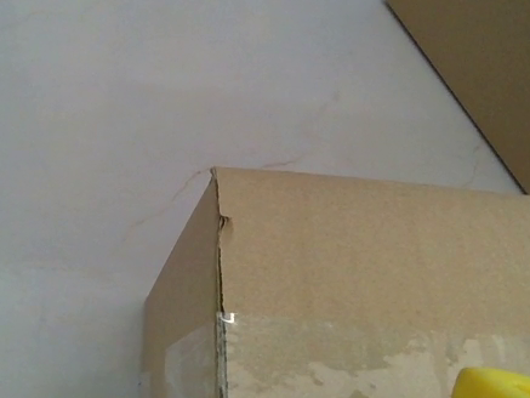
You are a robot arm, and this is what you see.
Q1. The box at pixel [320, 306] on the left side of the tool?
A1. no

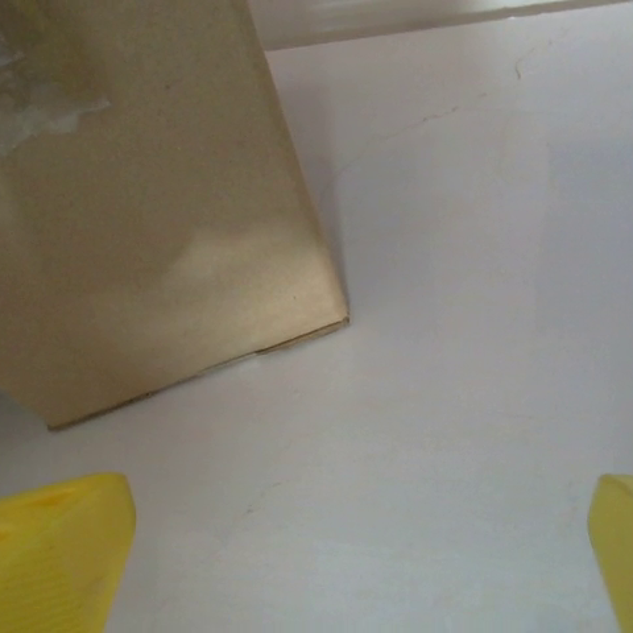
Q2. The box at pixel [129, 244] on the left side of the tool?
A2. yes

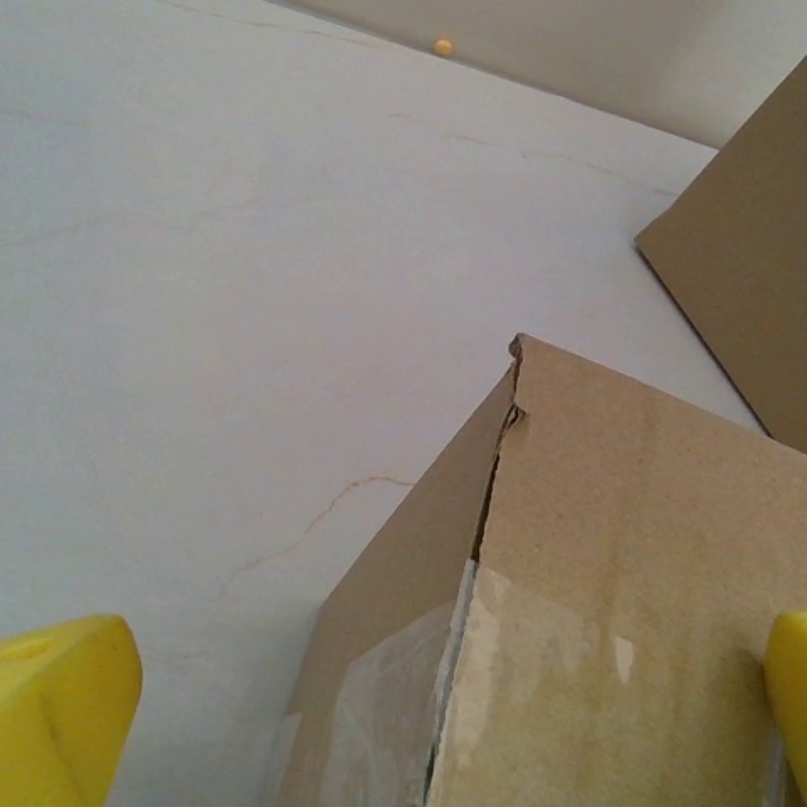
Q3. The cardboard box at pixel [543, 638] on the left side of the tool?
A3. no

